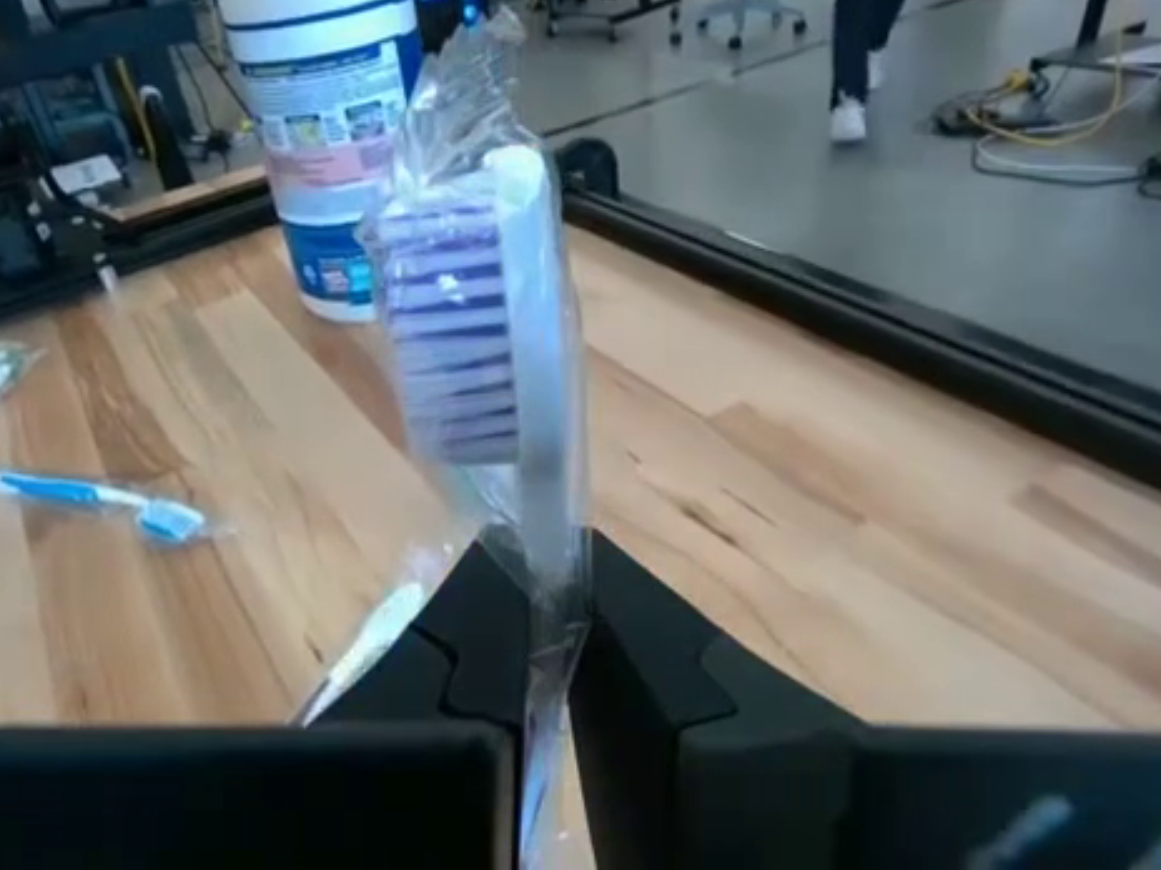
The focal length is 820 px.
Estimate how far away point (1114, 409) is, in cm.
33.9
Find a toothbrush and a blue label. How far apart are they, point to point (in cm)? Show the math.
Toothbrush: pixel (171, 522), depth ≈ 38.5 cm
Blue label: pixel (332, 269), depth ≈ 50.4 cm
Difference across the image ≈ 15.3 cm
Depth difference = 50.4 − 38.5 = 11.9 cm
Total distance = √(difference across the image² + depth difference²) = √(15.3² + 11.9²) = 19.4 cm
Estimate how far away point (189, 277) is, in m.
0.629
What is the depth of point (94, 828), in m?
0.036
